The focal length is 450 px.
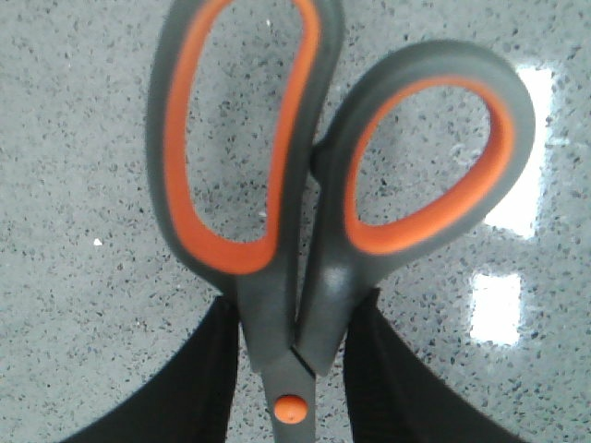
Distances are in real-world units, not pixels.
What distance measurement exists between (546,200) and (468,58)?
11.5 cm

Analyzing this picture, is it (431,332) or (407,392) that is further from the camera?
(431,332)

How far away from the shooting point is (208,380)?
77 millimetres

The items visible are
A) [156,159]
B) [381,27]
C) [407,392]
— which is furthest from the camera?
[156,159]

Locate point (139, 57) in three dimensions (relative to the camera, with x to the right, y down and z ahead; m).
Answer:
(-0.073, -0.068, 0.214)

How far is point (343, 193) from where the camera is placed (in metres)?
0.097

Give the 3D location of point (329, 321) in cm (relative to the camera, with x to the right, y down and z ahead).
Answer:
(0.8, 2.9, 11.1)

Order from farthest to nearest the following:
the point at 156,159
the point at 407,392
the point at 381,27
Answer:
the point at 156,159 > the point at 381,27 > the point at 407,392

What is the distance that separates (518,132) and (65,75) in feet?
0.683

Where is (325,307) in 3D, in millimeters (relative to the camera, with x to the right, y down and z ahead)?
(7, 25, 110)

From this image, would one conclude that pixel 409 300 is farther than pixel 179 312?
No

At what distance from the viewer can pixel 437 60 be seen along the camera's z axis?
9.2 centimetres

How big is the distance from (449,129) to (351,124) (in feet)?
0.358

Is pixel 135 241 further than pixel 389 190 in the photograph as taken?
Yes

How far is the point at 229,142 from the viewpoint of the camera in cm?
20.9

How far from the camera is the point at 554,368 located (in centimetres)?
18.9

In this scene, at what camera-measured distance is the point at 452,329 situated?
7.74 inches

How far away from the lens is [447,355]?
19.8 centimetres

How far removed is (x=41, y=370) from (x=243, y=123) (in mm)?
174

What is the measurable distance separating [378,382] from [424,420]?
0.046ft

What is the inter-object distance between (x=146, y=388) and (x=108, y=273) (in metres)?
0.172

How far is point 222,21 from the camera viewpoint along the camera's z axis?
20.4 centimetres

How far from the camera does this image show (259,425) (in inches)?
8.74
